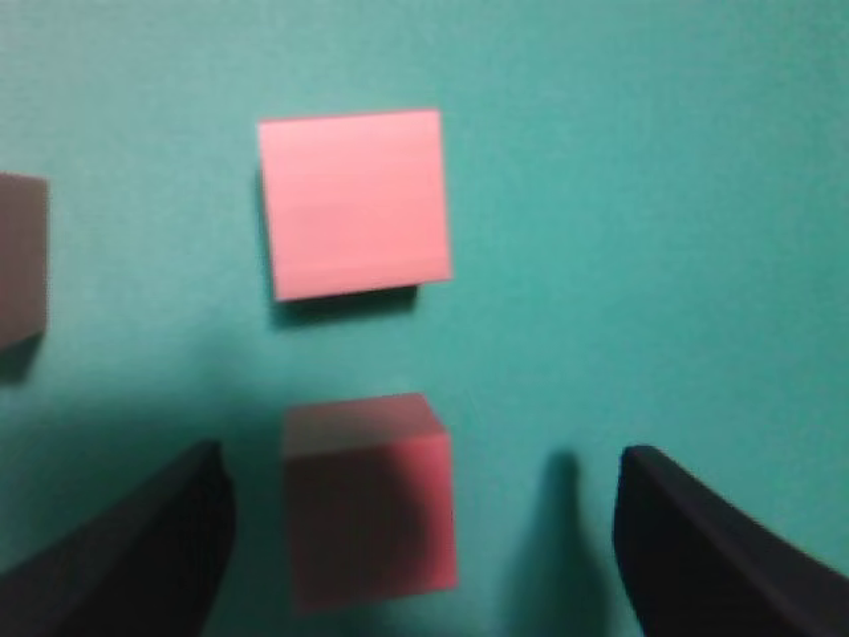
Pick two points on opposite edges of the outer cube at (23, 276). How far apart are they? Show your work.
Actual span ≈ 2.9 cm
Opposite edges: (23, 177), (23, 339)
Apparent span = 339 - 177 = 162 px
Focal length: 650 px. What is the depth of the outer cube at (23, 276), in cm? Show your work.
Depth = focal length · actual span / apparent span = 650 · 2.9 / 162 = 11.6 cm
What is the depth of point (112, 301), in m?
0.128
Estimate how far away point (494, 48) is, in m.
0.135
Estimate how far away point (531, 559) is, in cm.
15.1
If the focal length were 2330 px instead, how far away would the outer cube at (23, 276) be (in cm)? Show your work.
Depth = focal length · actual span / apparent span = 2330 · 2.9 / 162 = 41.7 cm
